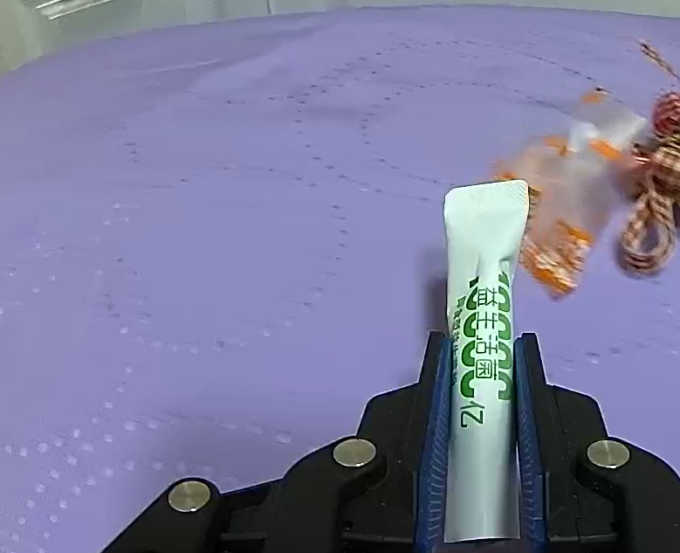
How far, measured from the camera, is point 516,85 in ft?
0.84

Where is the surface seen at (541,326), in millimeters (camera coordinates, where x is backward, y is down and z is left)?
(-163, 17, -64)

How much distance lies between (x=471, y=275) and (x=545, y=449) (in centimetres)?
5.3

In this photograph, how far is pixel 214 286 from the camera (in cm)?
19.4

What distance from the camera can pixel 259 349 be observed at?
174 millimetres

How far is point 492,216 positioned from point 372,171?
0.10 meters

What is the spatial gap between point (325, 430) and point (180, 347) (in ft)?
0.20

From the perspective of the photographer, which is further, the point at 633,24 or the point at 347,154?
the point at 633,24

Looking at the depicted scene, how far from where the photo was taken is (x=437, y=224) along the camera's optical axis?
7.84 inches

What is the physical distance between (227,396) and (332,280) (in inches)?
2.15

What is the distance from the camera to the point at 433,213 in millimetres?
203

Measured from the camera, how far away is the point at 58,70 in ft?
1.16

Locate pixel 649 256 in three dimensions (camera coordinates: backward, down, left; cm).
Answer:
(-16.2, -0.5, -10.5)

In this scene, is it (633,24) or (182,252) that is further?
(633,24)

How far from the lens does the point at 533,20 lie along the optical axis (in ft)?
1.01

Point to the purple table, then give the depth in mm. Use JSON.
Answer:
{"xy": [133, 266], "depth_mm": 207}

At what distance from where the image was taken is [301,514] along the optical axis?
0.07 meters

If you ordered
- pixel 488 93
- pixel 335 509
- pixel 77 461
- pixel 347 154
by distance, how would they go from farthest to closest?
pixel 488 93, pixel 347 154, pixel 77 461, pixel 335 509
